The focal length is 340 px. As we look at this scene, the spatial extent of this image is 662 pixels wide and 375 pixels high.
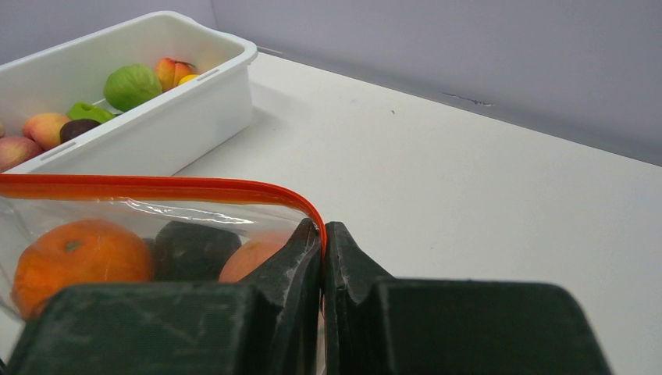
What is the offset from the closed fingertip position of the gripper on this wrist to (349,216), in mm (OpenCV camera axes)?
(32, 24, 330)

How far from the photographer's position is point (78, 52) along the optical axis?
0.58 m

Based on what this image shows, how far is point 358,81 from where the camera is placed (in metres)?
0.72

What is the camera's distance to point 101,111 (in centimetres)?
60.0

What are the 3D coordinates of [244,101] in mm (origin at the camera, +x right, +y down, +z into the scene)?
(-143, -143, 575)

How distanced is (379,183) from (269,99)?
0.31 m

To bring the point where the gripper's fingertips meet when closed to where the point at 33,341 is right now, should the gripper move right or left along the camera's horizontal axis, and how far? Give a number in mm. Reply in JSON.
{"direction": "left", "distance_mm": 25}

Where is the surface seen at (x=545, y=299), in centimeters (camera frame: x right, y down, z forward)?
(2.2, 1.2, 3.4)

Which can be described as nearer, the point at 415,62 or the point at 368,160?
the point at 368,160

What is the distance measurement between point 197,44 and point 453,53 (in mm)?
484

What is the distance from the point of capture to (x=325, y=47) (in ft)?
2.52

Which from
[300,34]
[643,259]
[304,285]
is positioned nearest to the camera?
[304,285]

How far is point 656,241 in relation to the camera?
42.5 centimetres

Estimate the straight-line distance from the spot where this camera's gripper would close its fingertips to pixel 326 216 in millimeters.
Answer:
331

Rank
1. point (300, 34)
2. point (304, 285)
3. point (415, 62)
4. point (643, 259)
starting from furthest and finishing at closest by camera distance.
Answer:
point (300, 34)
point (415, 62)
point (643, 259)
point (304, 285)

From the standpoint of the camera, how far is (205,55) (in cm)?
63.5

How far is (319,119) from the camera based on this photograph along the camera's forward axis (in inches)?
24.88

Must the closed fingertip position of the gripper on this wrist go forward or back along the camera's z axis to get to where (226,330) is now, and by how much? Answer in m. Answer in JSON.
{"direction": "back", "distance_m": 0.114}

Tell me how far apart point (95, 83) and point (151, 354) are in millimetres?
751

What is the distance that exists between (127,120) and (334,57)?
1.619ft

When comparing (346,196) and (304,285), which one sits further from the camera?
(346,196)

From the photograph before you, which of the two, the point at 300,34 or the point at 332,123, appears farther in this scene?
the point at 300,34

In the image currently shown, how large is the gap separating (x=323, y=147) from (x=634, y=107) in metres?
0.50

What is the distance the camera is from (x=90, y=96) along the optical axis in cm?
62.1

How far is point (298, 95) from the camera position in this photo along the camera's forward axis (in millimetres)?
690

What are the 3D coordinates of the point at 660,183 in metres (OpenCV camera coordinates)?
(0.485, -0.003, 0.487)

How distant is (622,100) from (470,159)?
0.835 ft
